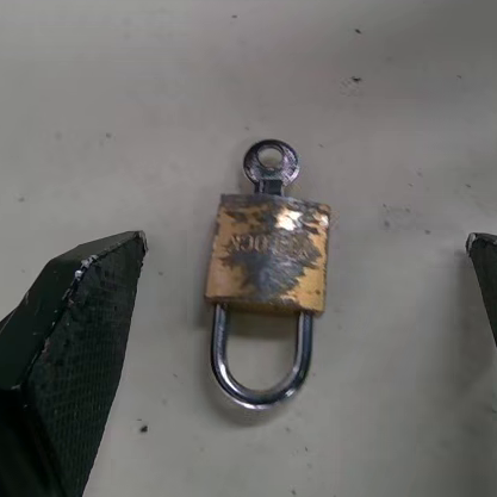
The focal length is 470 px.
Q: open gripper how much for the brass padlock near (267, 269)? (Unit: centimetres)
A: 2.4 cm
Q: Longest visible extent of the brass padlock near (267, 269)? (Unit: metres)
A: 0.059 m
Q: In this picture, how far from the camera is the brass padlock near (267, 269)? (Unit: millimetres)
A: 94 mm
